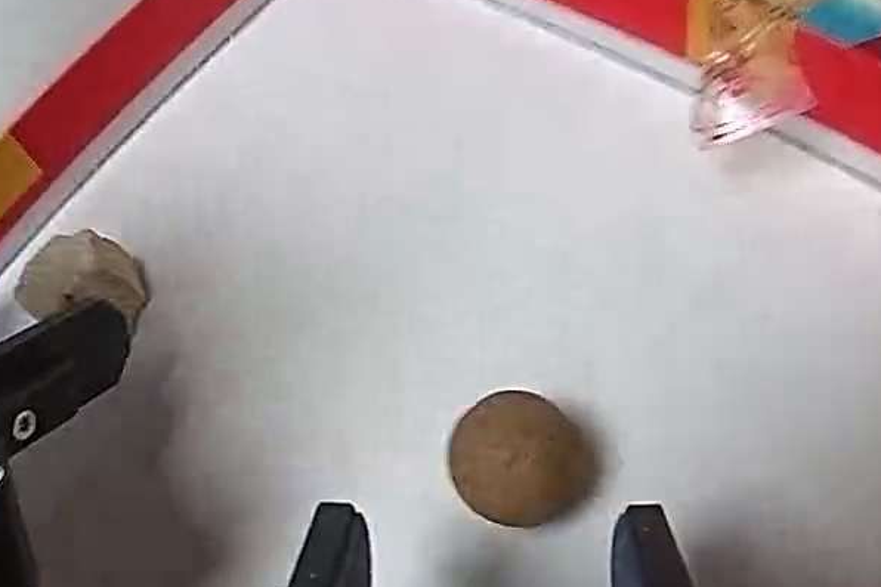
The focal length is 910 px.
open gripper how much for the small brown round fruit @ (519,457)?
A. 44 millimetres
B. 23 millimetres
B.
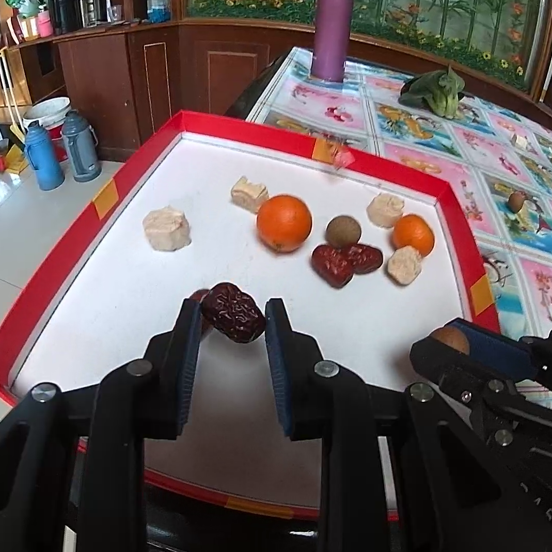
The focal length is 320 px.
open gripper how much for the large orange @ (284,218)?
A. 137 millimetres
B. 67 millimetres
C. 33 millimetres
C.
